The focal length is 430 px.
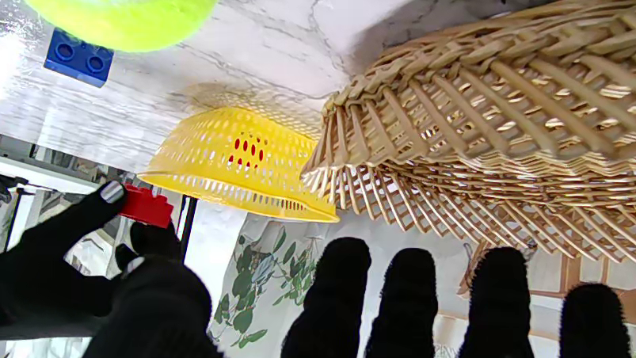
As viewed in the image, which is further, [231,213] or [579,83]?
[231,213]

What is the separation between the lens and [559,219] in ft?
1.012

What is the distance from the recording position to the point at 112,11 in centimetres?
13.8

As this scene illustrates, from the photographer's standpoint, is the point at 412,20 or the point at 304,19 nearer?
the point at 412,20

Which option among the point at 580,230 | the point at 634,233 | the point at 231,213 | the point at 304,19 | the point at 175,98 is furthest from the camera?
the point at 231,213

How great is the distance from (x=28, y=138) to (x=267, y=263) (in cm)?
53.7

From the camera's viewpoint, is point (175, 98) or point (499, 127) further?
point (175, 98)

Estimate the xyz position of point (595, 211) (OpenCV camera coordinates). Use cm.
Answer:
(19.9, 2.3, 28.6)

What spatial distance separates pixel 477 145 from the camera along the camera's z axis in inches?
5.38

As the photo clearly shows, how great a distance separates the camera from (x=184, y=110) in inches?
17.00

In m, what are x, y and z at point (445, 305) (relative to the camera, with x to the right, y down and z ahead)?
(0.226, 0.223, 0.724)

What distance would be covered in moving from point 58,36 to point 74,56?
14 millimetres

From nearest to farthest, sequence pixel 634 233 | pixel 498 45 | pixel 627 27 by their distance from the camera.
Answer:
1. pixel 627 27
2. pixel 498 45
3. pixel 634 233

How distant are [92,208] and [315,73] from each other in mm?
178

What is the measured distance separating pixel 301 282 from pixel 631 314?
653mm

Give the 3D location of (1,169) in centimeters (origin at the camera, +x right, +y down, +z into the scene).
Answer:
(-99.6, -2.2, 153.0)

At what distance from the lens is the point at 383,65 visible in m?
0.212

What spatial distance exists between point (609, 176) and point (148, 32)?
28.2cm

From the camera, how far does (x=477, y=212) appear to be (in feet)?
1.127

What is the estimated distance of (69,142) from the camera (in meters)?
0.776

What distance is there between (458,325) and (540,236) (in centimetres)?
43.1

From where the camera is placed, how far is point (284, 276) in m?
1.032

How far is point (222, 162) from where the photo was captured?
0.345 metres
